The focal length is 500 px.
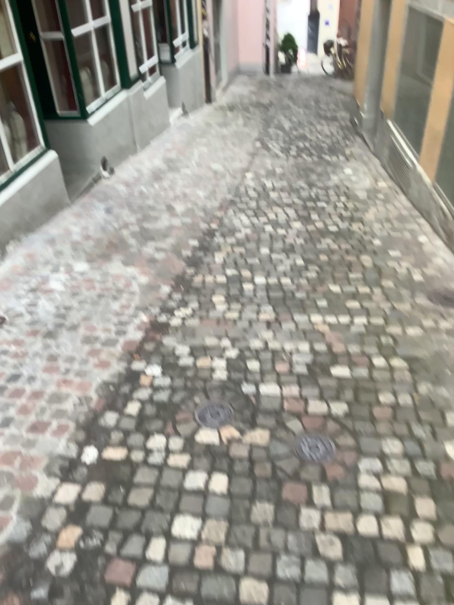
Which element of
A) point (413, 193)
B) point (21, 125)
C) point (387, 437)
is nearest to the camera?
point (387, 437)

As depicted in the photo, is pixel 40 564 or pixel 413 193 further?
pixel 413 193

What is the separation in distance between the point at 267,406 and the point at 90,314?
1.32 meters

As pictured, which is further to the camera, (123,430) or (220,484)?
(123,430)

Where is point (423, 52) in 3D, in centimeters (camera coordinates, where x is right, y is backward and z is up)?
(178, -455, 221)

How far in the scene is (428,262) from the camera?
3.79 meters

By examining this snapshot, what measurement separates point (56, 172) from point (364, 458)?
12.4ft

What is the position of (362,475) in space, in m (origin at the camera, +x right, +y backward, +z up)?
(0.54, -2.01, -0.72)

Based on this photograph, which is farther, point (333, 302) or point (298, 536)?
point (333, 302)

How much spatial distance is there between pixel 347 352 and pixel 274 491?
1.03 metres

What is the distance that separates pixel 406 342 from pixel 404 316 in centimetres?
31

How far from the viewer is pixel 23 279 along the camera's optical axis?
11.4 ft

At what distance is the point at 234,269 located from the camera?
3.69 m

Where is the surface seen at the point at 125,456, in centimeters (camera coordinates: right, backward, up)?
(-43, -213, -68)

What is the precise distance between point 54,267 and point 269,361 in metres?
1.83

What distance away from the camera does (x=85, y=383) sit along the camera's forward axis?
8.35 ft

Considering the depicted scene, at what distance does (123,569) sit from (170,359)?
1.17m

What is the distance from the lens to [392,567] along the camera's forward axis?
1.68 metres

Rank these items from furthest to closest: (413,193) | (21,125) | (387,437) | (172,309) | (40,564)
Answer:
(413,193) → (21,125) → (172,309) → (387,437) → (40,564)

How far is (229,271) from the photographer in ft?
12.0

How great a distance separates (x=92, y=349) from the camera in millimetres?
2785

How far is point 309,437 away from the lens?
2.20m

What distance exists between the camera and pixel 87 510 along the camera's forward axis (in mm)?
1901
